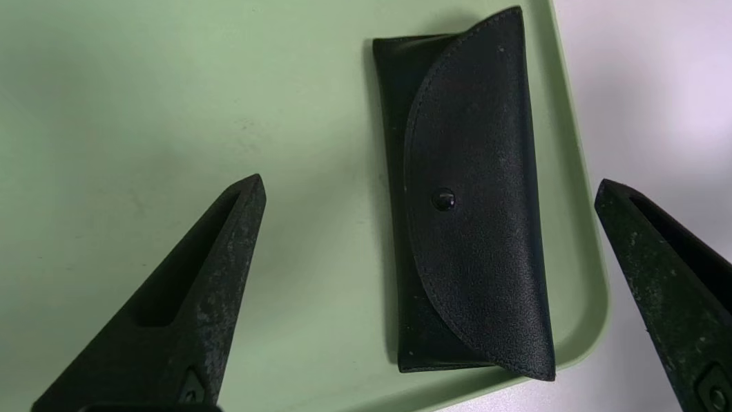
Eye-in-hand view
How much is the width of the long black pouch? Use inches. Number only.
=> 2.6
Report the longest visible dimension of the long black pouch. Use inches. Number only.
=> 6.1
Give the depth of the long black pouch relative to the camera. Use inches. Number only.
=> 7.8
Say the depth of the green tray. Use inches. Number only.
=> 7.9
